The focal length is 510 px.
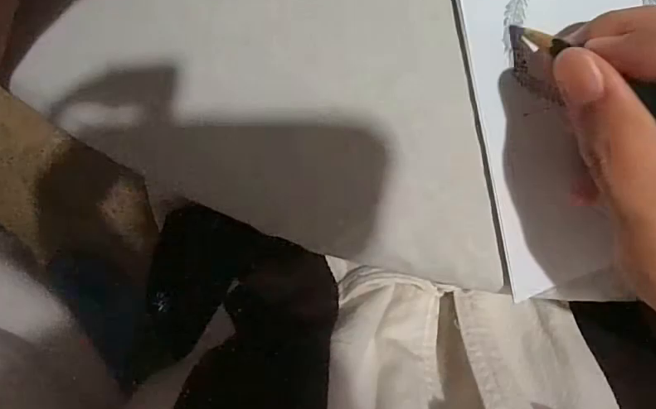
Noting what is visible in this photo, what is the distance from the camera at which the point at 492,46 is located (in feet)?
0.48

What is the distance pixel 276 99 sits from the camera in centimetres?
15.5

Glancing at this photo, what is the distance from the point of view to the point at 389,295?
0.25 m

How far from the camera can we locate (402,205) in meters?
0.18

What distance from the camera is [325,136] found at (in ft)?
0.53

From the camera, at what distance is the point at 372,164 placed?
0.551 ft

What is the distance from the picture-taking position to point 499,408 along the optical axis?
7.29 inches
